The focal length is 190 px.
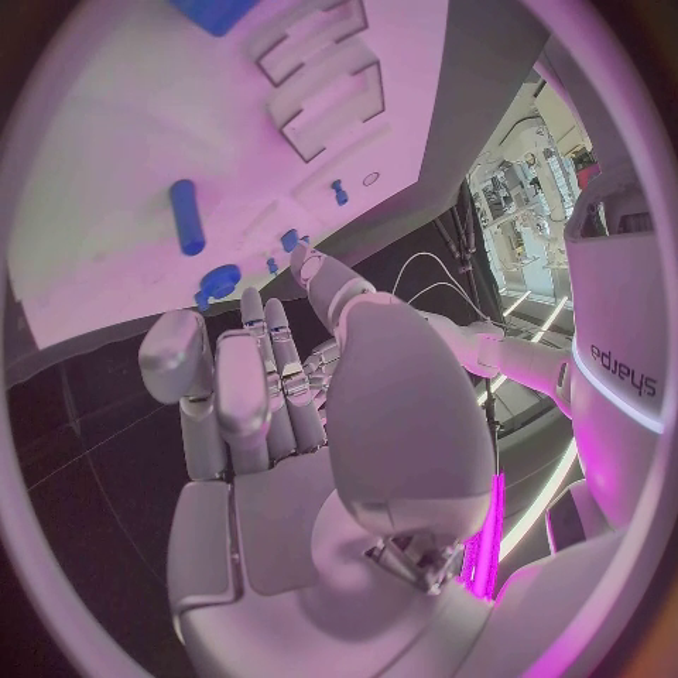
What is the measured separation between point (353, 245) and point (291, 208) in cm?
30.3

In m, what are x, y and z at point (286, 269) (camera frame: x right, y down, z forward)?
(-0.094, -0.114, 0.375)

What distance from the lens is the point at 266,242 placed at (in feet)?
0.761

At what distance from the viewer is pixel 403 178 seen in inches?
9.37

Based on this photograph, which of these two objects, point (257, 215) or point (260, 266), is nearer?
point (257, 215)

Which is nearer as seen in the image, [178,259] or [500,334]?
[178,259]

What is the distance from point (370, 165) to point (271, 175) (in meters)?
0.113

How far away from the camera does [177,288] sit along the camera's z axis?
196mm

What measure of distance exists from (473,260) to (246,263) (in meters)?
1.536

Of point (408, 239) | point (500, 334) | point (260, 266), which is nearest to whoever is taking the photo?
point (260, 266)

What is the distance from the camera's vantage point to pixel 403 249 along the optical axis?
667mm

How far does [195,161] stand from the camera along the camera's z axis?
0.083 meters

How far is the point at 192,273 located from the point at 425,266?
0.734 meters

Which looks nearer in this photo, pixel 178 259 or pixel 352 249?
pixel 178 259

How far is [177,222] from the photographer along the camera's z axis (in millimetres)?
83

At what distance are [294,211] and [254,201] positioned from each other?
57 mm

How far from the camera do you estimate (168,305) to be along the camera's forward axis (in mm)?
213

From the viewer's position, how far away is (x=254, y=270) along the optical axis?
0.966 ft

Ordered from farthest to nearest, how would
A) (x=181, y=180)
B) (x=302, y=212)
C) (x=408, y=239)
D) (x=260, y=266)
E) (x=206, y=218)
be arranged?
1. (x=408, y=239)
2. (x=260, y=266)
3. (x=302, y=212)
4. (x=206, y=218)
5. (x=181, y=180)

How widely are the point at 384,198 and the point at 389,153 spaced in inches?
4.57

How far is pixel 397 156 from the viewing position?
0.178 metres

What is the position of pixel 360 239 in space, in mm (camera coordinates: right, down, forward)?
(72, -197, 446)

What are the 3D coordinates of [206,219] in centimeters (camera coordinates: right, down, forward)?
(-11.1, -8.4, 13.6)
